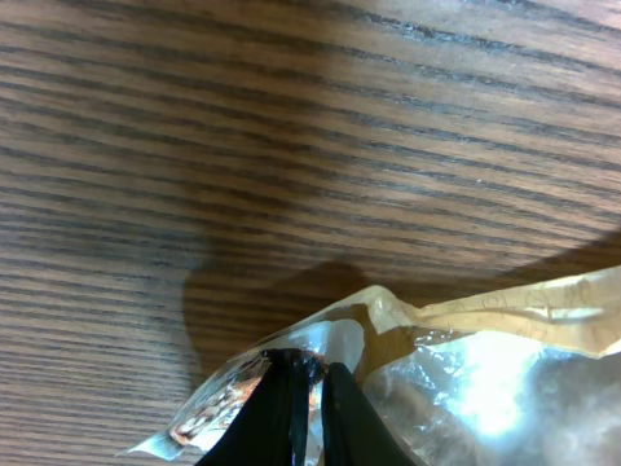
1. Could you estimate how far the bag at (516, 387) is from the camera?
10.5 centimeters or so.
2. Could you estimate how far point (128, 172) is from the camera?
8.2 centimeters or so.
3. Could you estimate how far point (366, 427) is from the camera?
6.4 centimeters or so.
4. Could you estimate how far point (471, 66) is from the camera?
7.4 centimeters or so.
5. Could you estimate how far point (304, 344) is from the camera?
9.7 centimeters or so.
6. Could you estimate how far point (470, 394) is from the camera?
10.5 centimeters or so.
